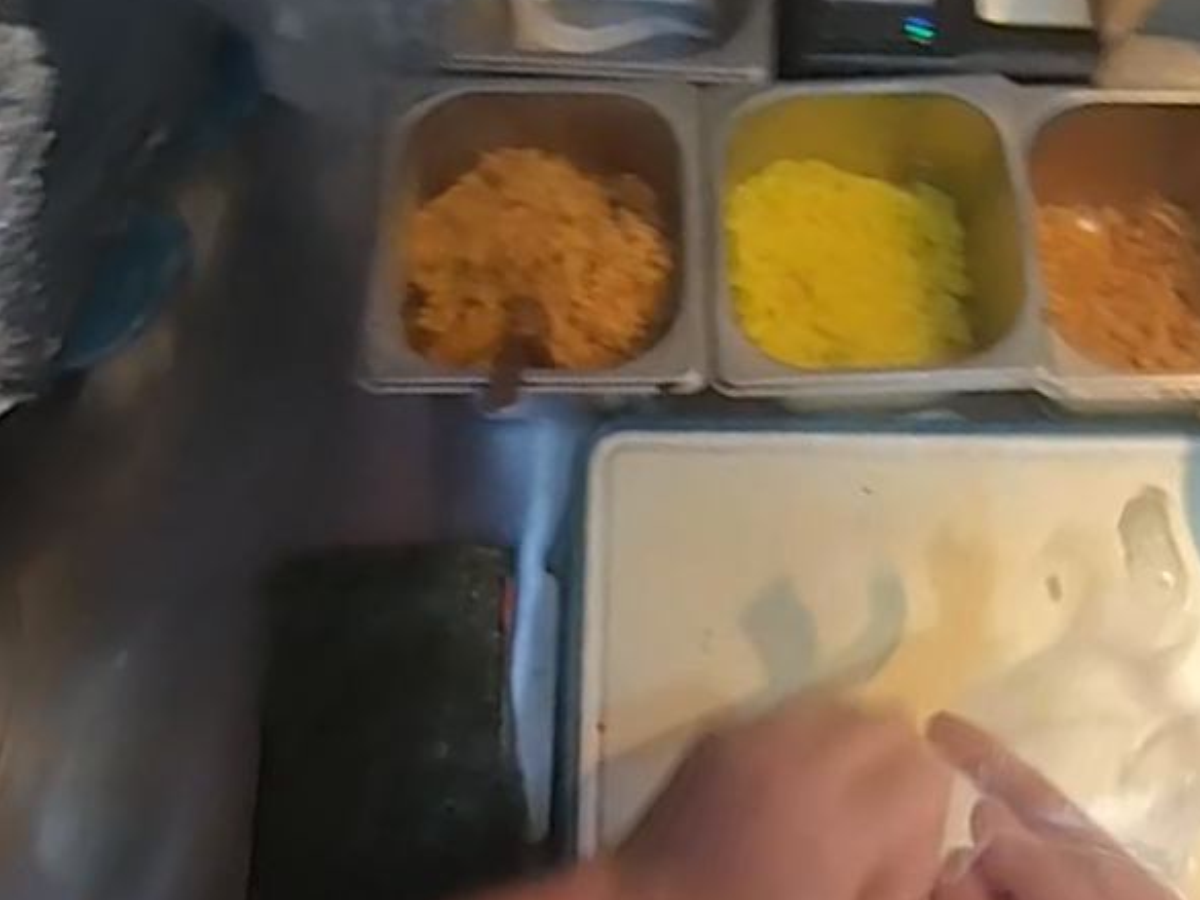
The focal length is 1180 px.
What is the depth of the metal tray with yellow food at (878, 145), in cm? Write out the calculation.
Opposite edges: (714, 246), (1029, 244)
Physical size ≈ 16.4 cm
Apparent size = √((1029 - 714)² + (246 - 244)²) = 315 px
Depth = focal length · physical size / apparent size = 1180 · 16.4 / 315 = 61.4 cm
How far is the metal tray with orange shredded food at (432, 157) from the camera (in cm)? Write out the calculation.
Opposite edges: (378, 237), (707, 237)
Physical size ≈ 16.9 cm
Apparent size = 707 - 378 = 329 px
Depth = focal length · physical size / apparent size = 1180 · 16.9 / 329 = 60.6 cm
